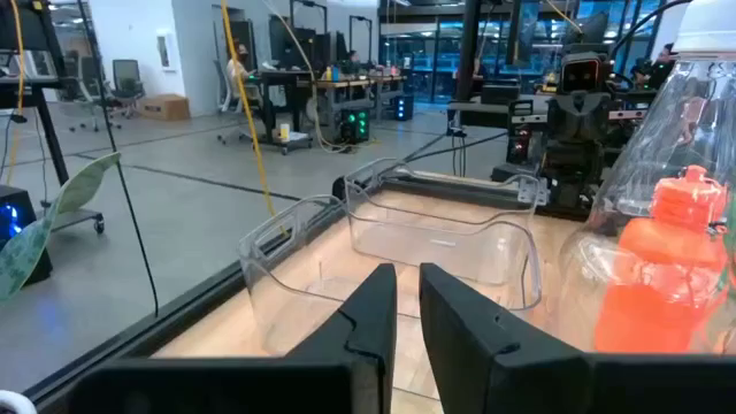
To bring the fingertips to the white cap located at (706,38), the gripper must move 12.6 cm right, 7.0 cm up and 6.9 cm forward.
